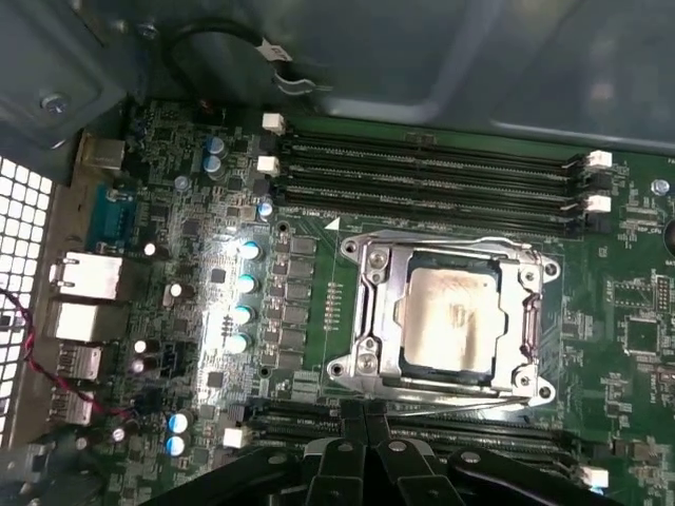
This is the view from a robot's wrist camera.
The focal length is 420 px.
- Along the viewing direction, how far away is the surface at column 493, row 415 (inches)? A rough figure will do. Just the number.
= 7
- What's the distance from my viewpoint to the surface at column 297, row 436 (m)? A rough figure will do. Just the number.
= 0.18
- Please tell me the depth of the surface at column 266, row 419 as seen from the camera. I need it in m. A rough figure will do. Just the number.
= 0.18
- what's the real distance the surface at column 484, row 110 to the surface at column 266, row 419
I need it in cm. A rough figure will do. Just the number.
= 17
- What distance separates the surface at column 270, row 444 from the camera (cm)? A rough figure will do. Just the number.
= 17
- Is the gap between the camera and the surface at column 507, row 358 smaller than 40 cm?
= yes
